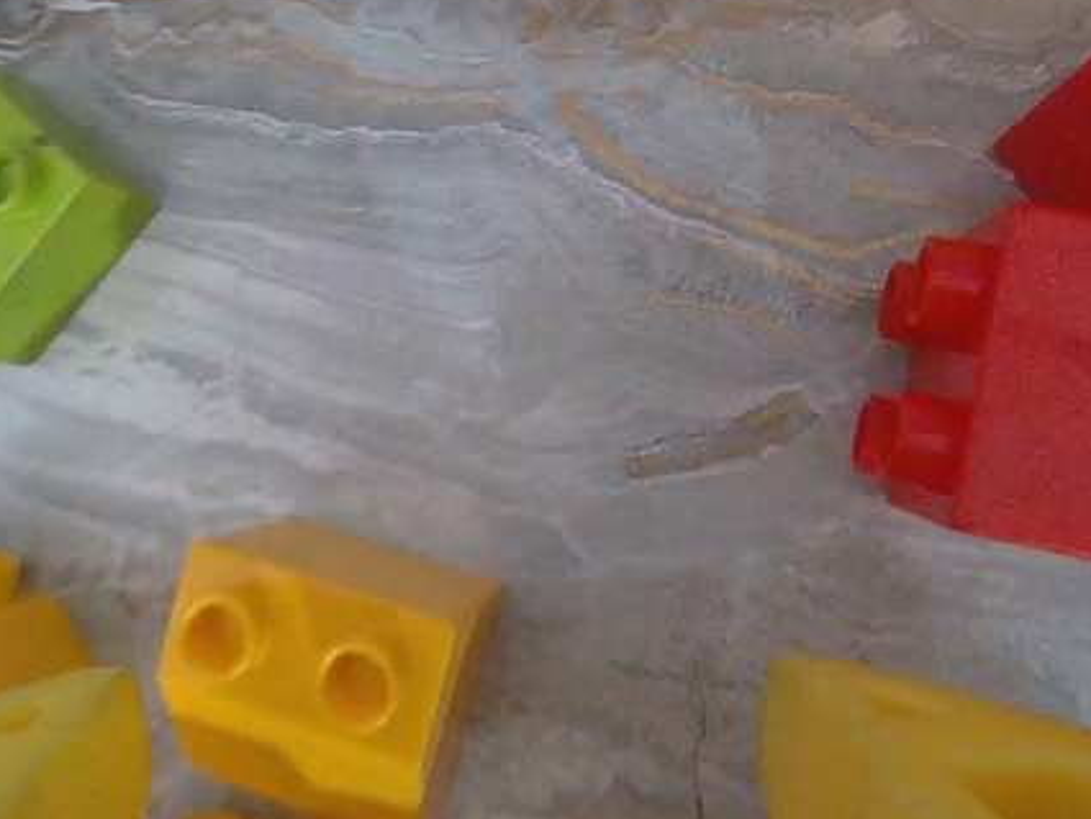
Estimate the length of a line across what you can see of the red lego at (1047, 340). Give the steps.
True size ≈ 3.1 cm
Edges: (1013, 540), (1069, 211)
Apparent size = √((1069 - 1013)² + (540 - 211)²) = 334 px
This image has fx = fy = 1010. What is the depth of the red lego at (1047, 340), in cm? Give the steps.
Depth = focal length · true size / apparent size = 1010 · 3.1 / 334 = 9.4 cm
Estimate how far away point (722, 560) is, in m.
0.126
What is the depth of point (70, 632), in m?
0.144
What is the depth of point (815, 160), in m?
0.128
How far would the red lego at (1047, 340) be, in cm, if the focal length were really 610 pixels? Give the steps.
Depth = focal length · true size / apparent size = 610 · 3.1 / 334 = 5.7 cm
